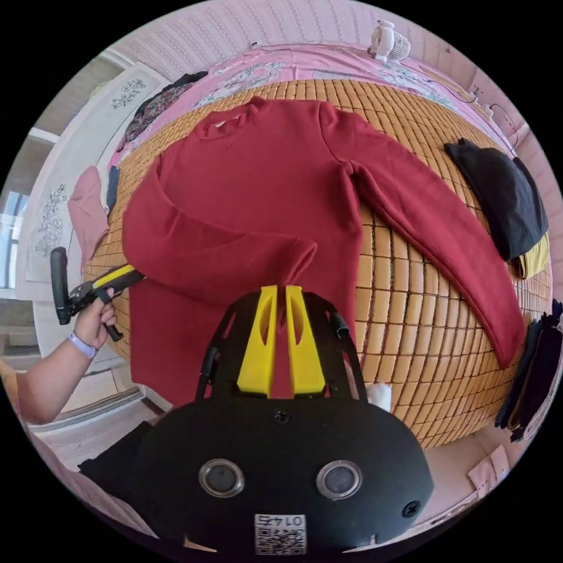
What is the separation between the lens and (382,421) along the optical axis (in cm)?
3.9

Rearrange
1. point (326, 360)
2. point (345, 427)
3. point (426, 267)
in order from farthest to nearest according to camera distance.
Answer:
1. point (426, 267)
2. point (326, 360)
3. point (345, 427)

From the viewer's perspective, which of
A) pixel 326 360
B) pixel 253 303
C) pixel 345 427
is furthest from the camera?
pixel 253 303

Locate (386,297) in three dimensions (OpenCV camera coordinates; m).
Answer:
(0.128, 0.013, 0.179)

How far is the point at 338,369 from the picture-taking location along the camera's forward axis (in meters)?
0.064

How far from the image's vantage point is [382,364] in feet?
0.562

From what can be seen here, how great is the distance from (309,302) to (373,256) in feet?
0.444

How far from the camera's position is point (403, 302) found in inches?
6.82

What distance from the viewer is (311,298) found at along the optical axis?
0.103 m

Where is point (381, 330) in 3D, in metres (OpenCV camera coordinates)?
(0.121, 0.053, 0.177)

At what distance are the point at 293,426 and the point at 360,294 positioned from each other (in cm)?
17.3

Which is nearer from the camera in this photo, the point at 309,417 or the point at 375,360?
the point at 309,417

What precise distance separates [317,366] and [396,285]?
172 mm

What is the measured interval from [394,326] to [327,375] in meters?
0.165

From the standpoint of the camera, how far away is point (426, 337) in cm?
16.0

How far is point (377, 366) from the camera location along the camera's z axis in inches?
6.78

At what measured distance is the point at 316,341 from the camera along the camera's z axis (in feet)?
0.251

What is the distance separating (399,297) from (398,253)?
56mm

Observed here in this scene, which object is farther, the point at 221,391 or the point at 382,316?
the point at 382,316

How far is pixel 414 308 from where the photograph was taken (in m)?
0.169

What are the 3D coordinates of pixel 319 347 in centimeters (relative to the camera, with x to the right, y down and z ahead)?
(1.8, 2.9, 7.4)

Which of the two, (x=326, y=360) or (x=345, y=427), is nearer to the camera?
(x=345, y=427)

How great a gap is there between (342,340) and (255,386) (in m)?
0.046
